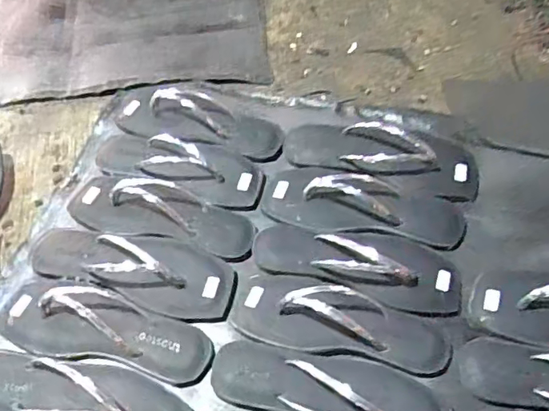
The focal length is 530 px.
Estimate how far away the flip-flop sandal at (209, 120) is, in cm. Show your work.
Opposite edges: (122, 107), (282, 141)
Physical size: about 23.0 cm
Size in pixels = sqrt((282 - 122)^2 + (141 - 107)^2) = 164 px
Distance from the camera = focal length * physical size / size in pixels = 530 * 23.0 / 164 = 74.3 cm
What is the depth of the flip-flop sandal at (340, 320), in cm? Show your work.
Opposite edges: (234, 300), (451, 345)
Physical size: about 24.2 cm
Size in pixels = sqrt((451 - 234)^2 + (345 - 300)^2) = 222 px
Distance from the camera = focal length * physical size / size in pixels = 530 * 24.2 / 222 = 57.8 cm
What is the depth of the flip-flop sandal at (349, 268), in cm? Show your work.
Opposite edges: (257, 235), (460, 294)
Physical size: about 24.7 cm
Size in pixels = sqrt((460 - 257)^2 + (294 - 235)^2) = 211 px
Distance from the camera = focal length * physical size / size in pixels = 530 * 24.7 / 211 = 62.0 cm
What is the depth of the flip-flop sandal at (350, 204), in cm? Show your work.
Opposite edges: (264, 193), (465, 221)
Physical size: about 25.2 cm
Size in pixels = sqrt((465 - 264)^2 + (221 - 193)^2) = 203 px
Distance from the camera = focal length * physical size / size in pixels = 530 * 25.2 / 203 = 65.8 cm
